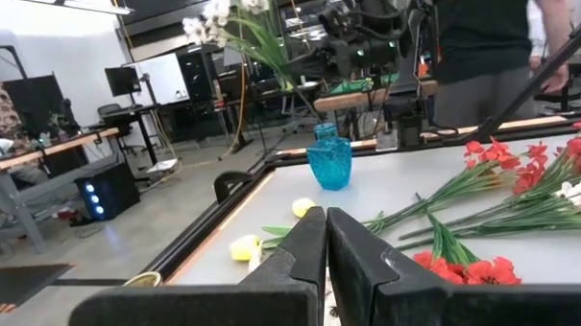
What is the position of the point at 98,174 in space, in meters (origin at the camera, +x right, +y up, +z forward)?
(-1.897, -0.120, 3.085)

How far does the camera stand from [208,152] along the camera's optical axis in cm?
496.4

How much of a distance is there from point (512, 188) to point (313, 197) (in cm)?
32.6

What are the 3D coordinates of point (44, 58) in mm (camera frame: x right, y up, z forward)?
(-3036, 1298, 3884)

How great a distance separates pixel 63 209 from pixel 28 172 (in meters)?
0.477

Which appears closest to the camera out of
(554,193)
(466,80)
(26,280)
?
(554,193)

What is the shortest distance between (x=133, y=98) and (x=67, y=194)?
1.477 meters

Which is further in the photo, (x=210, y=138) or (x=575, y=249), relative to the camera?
(x=210, y=138)

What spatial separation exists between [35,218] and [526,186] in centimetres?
373.8

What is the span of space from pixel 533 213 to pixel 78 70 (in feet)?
17.186

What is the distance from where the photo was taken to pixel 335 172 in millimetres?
608

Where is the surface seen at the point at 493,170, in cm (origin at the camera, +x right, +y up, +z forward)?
(32.8, -1.2, 49.4)

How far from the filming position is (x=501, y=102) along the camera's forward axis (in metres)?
0.935

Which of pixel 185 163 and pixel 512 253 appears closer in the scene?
pixel 512 253

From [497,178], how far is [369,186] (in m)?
0.210

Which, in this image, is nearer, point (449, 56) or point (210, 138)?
point (449, 56)

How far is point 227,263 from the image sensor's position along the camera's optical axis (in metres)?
0.451

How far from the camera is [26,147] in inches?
112.99

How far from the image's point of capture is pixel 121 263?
2.315m

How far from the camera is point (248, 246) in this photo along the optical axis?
0.442 metres

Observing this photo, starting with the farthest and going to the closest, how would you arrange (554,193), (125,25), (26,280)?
(125,25) > (26,280) > (554,193)

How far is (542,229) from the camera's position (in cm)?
36.0

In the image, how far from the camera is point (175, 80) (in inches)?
206.76
